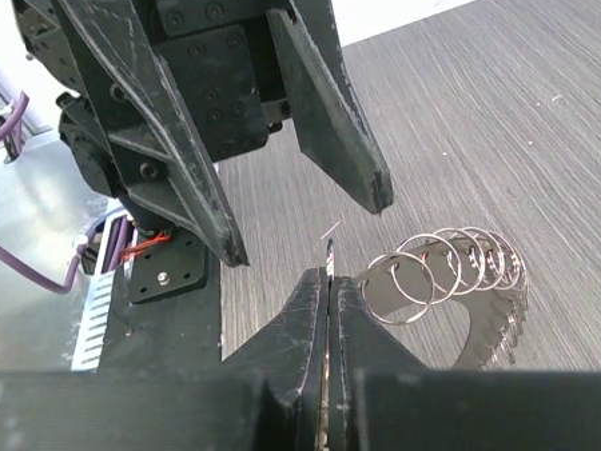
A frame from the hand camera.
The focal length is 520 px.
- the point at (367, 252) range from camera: 41.0 centimetres
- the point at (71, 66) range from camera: 31.1 centimetres
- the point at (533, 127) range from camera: 44.9 centimetres
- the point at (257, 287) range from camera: 42.4 centimetres
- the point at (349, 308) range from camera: 11.2 centimetres
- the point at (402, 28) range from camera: 64.9 centimetres
